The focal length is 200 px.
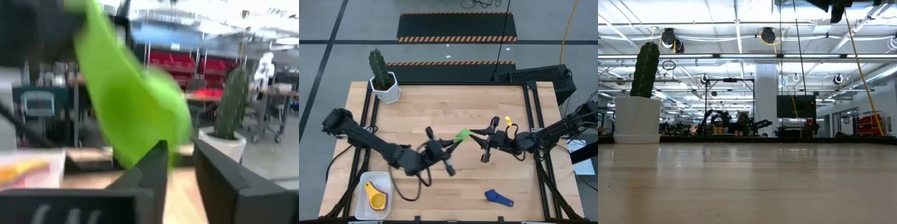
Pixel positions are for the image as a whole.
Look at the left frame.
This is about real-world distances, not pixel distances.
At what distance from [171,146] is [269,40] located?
5.488m

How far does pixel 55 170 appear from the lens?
505mm

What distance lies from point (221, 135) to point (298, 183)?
7.004 feet

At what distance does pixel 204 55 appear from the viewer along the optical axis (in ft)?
14.523

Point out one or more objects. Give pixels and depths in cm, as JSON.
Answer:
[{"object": "green measuring cup", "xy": [131, 106], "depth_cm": 13.2}]

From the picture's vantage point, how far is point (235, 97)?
53.4 centimetres

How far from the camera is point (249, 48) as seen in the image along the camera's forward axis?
4657 mm

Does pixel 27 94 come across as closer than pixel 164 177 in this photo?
No

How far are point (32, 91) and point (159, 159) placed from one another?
8.646 ft

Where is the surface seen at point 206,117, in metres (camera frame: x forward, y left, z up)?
(3.904, -1.111, -0.105)

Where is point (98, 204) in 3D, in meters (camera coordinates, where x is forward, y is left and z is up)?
(0.036, 0.009, -0.016)

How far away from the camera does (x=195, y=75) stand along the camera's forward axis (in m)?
4.162

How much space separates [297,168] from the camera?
2391 millimetres

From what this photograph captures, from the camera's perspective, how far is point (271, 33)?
448.1 centimetres

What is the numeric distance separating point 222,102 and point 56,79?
7.902ft

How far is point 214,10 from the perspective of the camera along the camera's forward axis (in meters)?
4.260

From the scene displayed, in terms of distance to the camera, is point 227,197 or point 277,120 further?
point 277,120

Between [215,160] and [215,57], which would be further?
[215,57]
